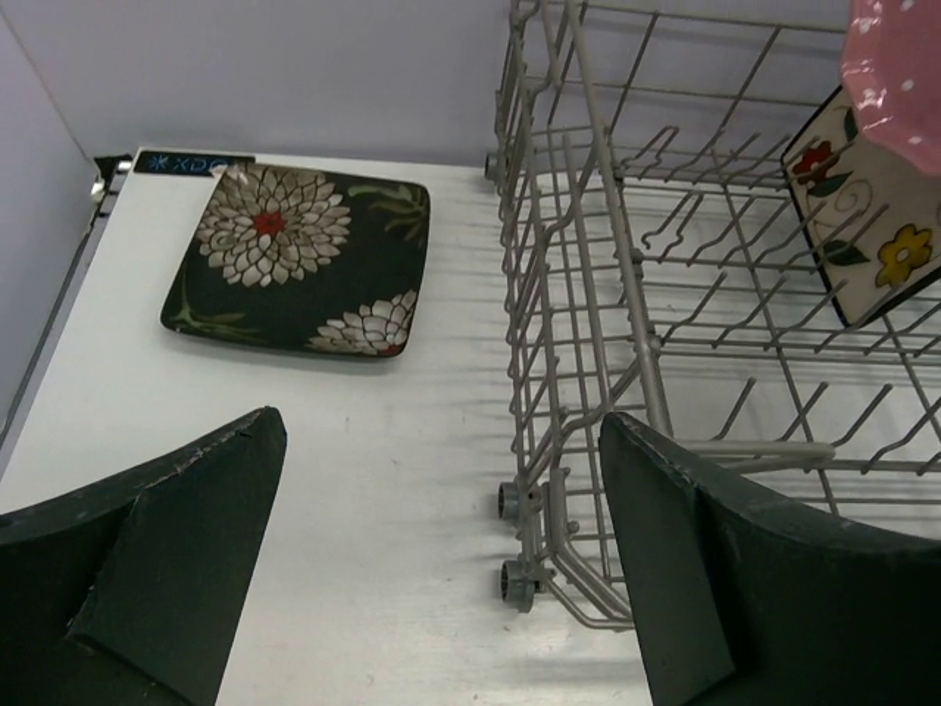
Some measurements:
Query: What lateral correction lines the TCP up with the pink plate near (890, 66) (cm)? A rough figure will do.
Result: 28 cm to the right.
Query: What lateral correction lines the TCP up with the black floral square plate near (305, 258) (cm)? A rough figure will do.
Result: 13 cm to the left.
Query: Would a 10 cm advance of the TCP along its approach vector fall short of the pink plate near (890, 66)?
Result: Yep
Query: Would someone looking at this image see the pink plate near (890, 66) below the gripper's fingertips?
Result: Nope.
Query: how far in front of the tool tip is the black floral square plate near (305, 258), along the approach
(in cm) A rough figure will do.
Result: 30 cm.
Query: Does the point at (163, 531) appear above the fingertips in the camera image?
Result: Nope.
